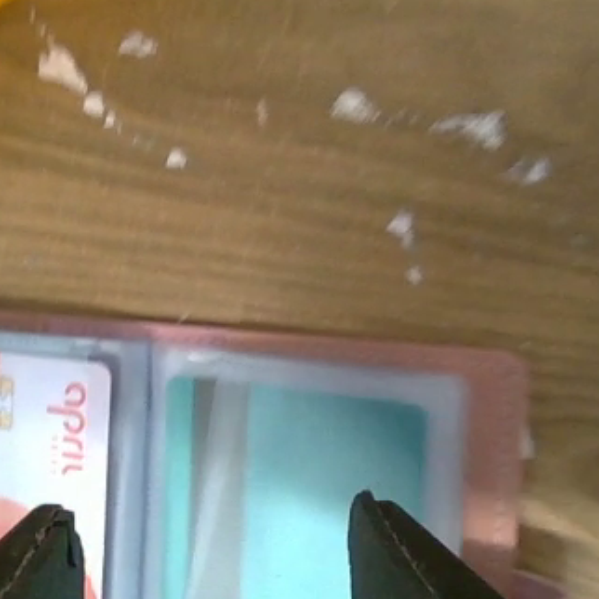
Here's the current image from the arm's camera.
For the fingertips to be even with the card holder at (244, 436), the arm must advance 4.5 cm.
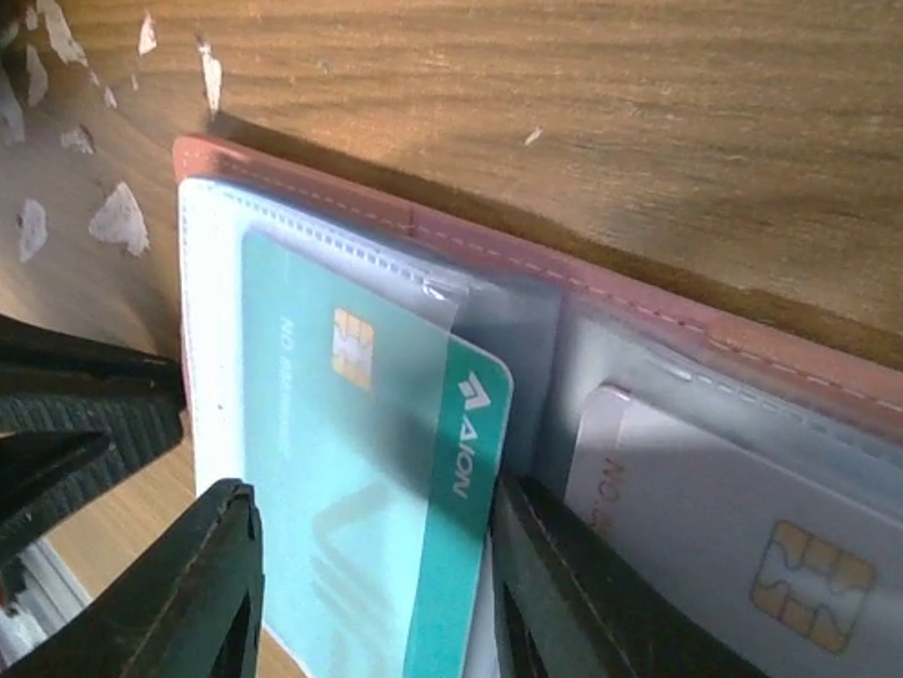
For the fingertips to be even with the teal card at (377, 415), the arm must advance 1.2 cm.
